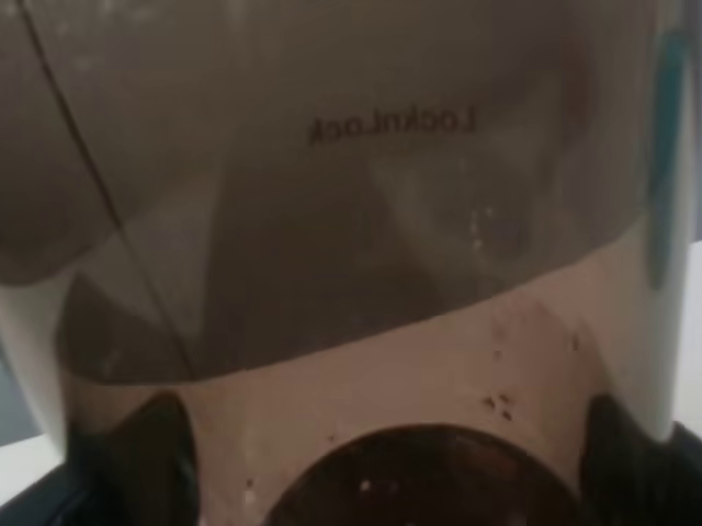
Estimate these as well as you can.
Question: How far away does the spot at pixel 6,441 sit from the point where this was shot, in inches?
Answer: 9.6 inches

